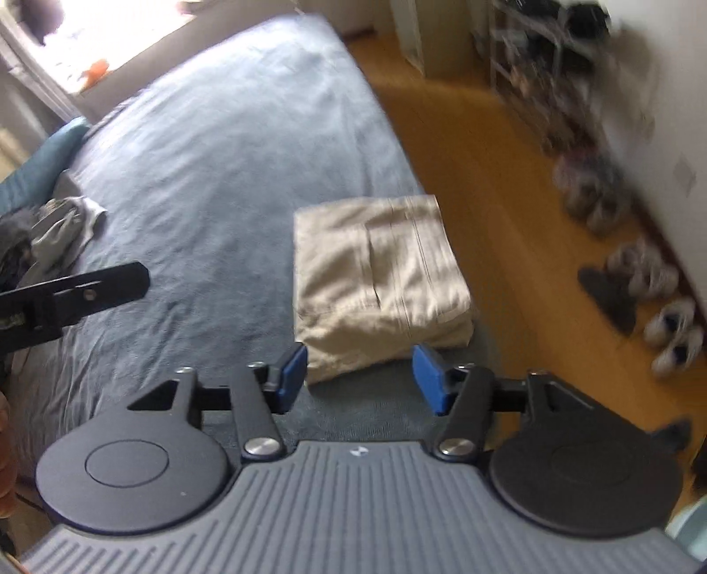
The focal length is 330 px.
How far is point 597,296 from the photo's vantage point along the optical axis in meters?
0.805

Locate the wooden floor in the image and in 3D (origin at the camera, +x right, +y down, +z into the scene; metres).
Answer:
(499, 194), at (0.481, -0.282, 1.059)

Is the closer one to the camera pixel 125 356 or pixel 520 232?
pixel 125 356

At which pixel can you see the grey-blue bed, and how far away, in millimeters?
(212,177), 654 millimeters

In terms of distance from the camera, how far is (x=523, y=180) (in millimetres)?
1065

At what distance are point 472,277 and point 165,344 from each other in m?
0.819

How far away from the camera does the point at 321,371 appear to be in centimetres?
37.7

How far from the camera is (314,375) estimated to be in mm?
378

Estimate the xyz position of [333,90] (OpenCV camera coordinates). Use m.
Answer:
(-0.068, -0.454, 0.720)

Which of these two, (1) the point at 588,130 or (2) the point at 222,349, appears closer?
(2) the point at 222,349

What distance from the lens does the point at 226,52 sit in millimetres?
1079

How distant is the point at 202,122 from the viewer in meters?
0.803

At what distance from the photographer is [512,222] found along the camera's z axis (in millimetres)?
1003

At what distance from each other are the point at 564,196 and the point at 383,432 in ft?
3.383

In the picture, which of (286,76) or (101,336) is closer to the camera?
(101,336)

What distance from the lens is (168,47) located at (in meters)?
1.540

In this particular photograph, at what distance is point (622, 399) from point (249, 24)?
267.3 cm

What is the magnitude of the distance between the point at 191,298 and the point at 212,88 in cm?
81.9

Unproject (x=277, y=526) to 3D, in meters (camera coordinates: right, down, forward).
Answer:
(-0.012, 0.037, 0.037)
